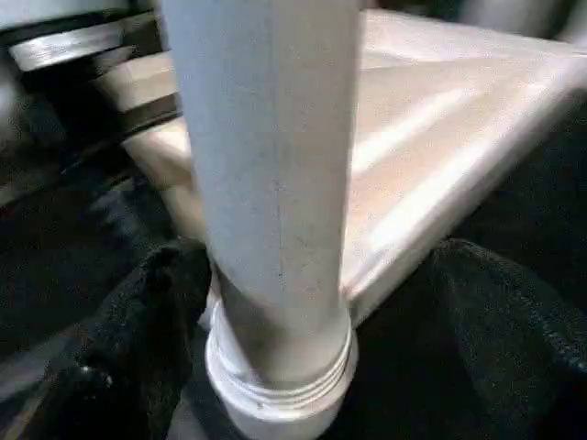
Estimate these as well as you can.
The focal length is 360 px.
Which is nearer in depth, the spot at pixel (576, 293) or the spot at pixel (307, 408)? Answer in JSON.
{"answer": "spot at pixel (307, 408)"}
Depth-wise, how much farther is the spot at pixel (275, 389) than the spot at pixel (43, 426) in mm? Answer in JSON.
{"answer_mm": 62}
Is the spot at pixel (138, 213) more in the foreground than the spot at pixel (465, 388)? Answer in JSON.
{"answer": false}
From the spot at pixel (138, 213), how far is the spot at pixel (465, 388) in mm? Answer in JSON.
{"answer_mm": 228}
Distance of the spot at pixel (289, 414) from camera < 52 mm? Answer in JSON.
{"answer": false}
How far apart, point to point, are the spot at pixel (289, 414) and the spot at pixel (43, 426) in mm? Answer in JSON.
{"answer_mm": 76}
How much distance lies between the spot at pixel (576, 293) and the spot at pixel (307, 408), point to point in mm? Answer in JSON.
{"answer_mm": 187}
